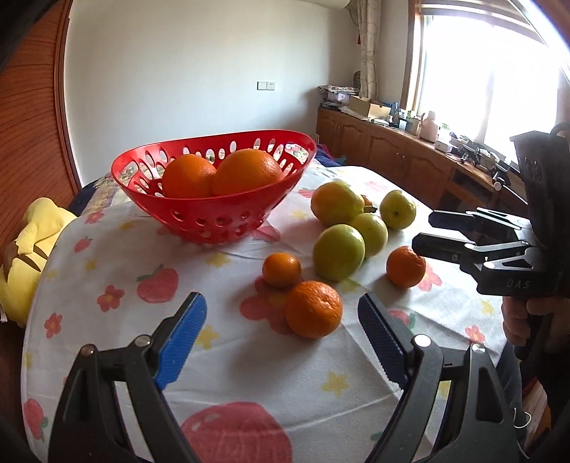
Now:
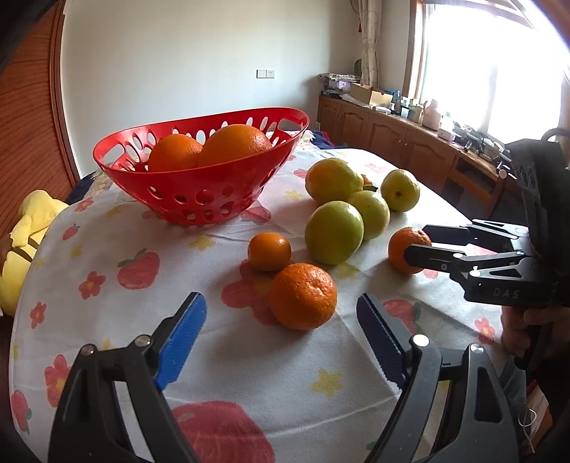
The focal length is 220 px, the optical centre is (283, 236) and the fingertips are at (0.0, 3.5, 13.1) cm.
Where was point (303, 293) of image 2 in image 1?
[314, 307]
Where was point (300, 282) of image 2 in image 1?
[312, 298]
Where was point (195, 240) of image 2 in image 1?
[211, 258]
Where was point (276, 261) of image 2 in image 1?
[288, 278]
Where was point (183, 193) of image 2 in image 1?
[204, 217]
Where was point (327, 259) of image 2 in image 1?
[332, 276]
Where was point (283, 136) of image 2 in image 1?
[290, 159]
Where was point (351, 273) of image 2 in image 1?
[353, 288]
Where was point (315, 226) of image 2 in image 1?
[322, 246]
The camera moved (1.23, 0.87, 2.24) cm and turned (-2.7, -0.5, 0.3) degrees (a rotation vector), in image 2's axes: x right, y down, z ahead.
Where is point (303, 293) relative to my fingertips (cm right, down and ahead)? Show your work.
Same point in image 1: (314, 307)
Lens distortion: too large to triangulate
Estimated depth ≈ 12.6 cm
Right of the camera = (x - centre x) × depth / focal length = (303 - 283) × 12.6 / 220 = 1.1 cm
Down from the camera = (y - centre y) × depth / focal length = (293 - 236) × 12.6 / 220 = 3.3 cm
Offset = (right, down, depth) - fingertips = (1.1, 3.3, 12.6) - (0.0, 3.5, 13.1) = (1.1, -0.2, -0.5) cm
If I closed now, would that point be between the fingertips? yes
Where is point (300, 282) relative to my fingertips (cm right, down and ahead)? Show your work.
Same point in image 1: (312, 298)
Lens distortion: too large to triangulate
Estimated depth ≈ 13.0 cm
Right of the camera = (x - centre x) × depth / focal length = (300 - 283) × 13.0 / 220 = 1.0 cm
Down from the camera = (y - centre y) × depth / focal length = (282 - 236) × 13.0 / 220 = 2.7 cm
Offset = (right, down, depth) - fingertips = (1.0, 2.7, 13.0) - (0.0, 3.5, 13.1) = (1.0, -0.8, -0.1) cm
If I closed now, would that point be between the fingertips? yes
